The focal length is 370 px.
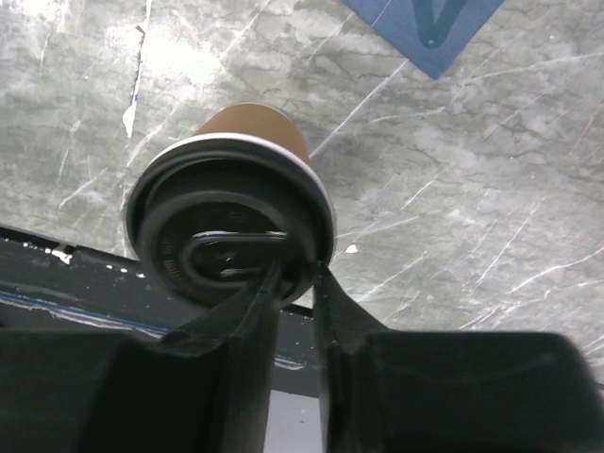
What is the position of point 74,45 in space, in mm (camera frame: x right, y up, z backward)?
(-130, 99, -204)

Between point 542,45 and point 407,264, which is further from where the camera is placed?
point 407,264

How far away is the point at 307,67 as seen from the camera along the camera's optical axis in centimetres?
21.4

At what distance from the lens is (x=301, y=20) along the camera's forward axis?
200mm

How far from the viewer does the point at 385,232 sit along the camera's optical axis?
283 millimetres

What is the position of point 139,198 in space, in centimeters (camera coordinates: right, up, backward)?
(-6.6, 1.0, -14.4)

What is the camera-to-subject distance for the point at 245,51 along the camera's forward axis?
20.8 cm

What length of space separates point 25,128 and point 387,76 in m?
0.23

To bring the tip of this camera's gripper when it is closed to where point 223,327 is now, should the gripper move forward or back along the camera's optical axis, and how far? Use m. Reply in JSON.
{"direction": "back", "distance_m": 0.065}

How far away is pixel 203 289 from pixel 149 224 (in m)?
0.04

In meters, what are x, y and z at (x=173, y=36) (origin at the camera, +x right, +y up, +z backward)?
(-0.075, 0.104, -0.203)

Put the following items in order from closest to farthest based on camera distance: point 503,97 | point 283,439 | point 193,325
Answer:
point 193,325 → point 503,97 → point 283,439

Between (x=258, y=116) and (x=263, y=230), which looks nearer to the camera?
(x=263, y=230)

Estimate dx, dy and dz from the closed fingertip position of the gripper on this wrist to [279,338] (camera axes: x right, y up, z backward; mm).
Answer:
(-22, -88, -197)

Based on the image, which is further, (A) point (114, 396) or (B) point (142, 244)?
(B) point (142, 244)

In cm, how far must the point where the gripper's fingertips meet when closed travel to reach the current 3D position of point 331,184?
12.0

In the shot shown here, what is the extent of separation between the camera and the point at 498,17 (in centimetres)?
20.0

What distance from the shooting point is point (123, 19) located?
0.20m

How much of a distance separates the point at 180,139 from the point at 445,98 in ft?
0.55

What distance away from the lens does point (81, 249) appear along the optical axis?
0.28 meters

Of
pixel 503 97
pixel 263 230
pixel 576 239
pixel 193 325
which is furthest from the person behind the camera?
pixel 576 239

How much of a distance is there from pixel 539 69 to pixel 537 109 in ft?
0.08

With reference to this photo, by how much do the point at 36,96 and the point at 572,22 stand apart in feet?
1.02

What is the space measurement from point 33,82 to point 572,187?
358mm

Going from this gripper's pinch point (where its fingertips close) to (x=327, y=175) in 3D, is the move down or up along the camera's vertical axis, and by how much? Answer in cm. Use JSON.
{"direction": "up", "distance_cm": 5.2}

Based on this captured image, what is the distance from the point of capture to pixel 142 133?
9.20 inches

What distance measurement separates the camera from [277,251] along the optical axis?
14.3cm
